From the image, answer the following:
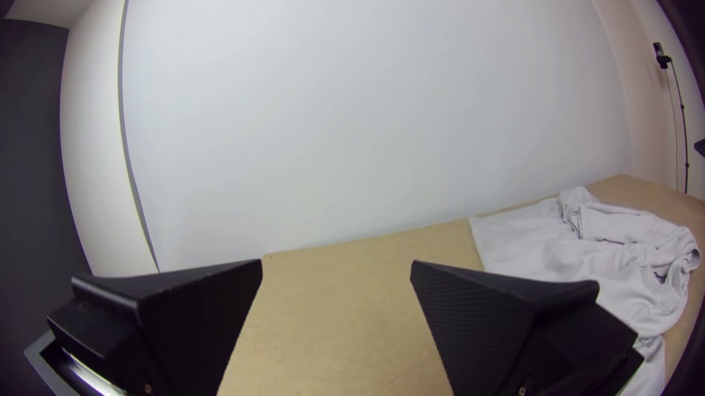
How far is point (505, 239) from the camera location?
0.376 metres

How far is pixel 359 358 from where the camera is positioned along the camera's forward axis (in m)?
0.227

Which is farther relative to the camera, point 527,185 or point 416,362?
point 527,185

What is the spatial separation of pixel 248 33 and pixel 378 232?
0.575m

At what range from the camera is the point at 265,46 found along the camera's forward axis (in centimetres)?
49.4

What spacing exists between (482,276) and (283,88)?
55.2 centimetres

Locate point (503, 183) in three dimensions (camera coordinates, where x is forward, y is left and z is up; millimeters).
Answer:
(540, -420, 43)

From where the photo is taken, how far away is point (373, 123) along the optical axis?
52.8cm

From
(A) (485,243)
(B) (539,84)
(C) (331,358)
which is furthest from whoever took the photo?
(B) (539,84)

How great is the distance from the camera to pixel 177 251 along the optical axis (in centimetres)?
61.2

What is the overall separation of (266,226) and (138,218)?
435mm

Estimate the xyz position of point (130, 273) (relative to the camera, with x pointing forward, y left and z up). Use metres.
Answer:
(0.648, 0.728, -0.259)

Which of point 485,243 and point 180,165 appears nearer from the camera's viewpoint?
point 485,243

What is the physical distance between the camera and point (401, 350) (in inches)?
8.84

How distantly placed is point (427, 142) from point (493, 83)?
0.248 metres

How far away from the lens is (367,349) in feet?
0.779

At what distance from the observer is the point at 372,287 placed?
36.2cm

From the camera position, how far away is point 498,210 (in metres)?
0.537

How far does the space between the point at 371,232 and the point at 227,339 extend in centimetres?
52.1

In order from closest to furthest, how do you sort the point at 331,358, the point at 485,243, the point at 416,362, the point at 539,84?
the point at 416,362 → the point at 331,358 → the point at 485,243 → the point at 539,84

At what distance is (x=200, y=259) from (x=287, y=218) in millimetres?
289

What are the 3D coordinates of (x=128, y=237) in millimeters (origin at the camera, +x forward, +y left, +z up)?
(614, 675, -119)

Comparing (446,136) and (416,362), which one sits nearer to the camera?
(416,362)
